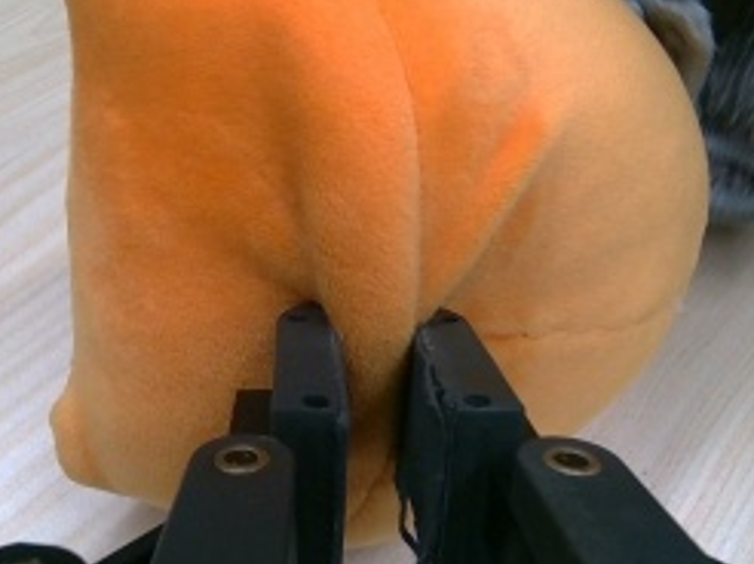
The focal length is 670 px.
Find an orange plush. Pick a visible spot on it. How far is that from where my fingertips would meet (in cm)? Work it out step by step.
Where the fingertips would meet: at (366, 369), depth ≈ 11.4 cm
Orange plush: at (387, 136), depth ≈ 8.5 cm
Ahead = object depth - fingertip depth = 8.5 - 11.4 = -2.9 cm
Right of the fingertips ≈ 0.0 cm
Down from the fingertips ≈ -3.2 cm
Distance = sqrt(ahead^2 + right^2 + down^2) = sqrt((-2.9)^2 + 0.0^2 + (-3.2)^2) = 4.3 cm
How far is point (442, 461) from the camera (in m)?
0.08
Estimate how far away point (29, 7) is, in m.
0.28
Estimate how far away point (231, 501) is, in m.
0.07
